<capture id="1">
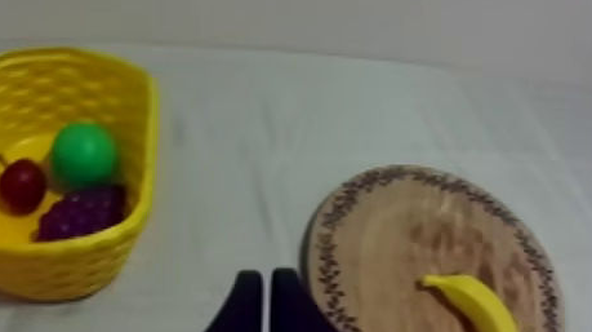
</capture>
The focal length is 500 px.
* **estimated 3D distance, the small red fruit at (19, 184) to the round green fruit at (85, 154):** 7.4 centimetres
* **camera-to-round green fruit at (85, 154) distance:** 45.9 centimetres
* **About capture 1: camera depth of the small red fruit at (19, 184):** 43.4 centimetres
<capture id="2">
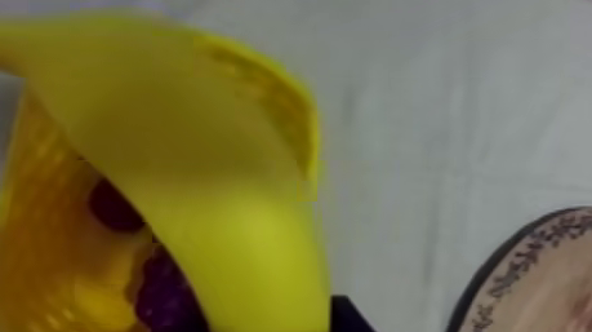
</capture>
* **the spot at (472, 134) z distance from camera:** 44.9 centimetres
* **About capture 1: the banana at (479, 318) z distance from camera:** 49.0 centimetres
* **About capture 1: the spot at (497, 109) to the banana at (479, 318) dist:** 42.5 centimetres
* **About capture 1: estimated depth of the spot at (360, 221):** 55.9 centimetres
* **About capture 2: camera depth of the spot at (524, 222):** 44.7 centimetres
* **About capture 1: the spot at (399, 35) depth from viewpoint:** 76.2 centimetres
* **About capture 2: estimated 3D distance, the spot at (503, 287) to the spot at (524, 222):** 6.7 centimetres
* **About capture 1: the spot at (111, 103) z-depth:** 50.3 centimetres
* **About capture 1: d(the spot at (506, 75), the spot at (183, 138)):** 61.7 centimetres
